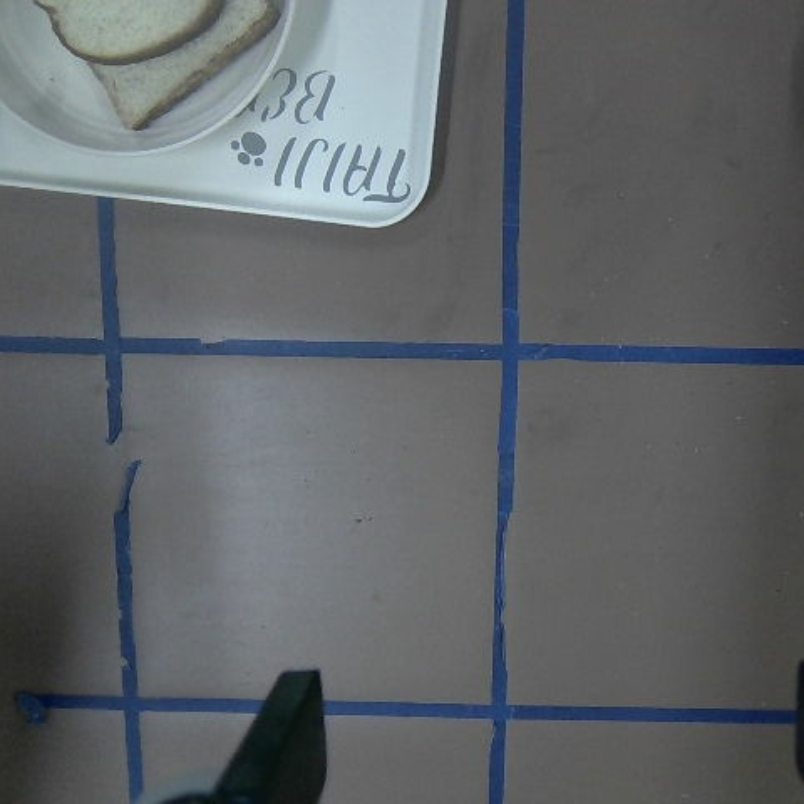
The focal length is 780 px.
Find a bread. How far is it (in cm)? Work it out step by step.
Pixel: (104, 32)
Opposite edges: (56, 31), (205, 31)
Span in pixels = 205 - 56 = 149 px
Physical span ~ 8.9 cm
Distance from the camera = focal length * physical span / span in pixels = 780 * 8.9 / 149 = 46.6 cm
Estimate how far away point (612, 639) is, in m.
0.507
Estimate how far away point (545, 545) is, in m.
0.497
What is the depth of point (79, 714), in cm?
51.7
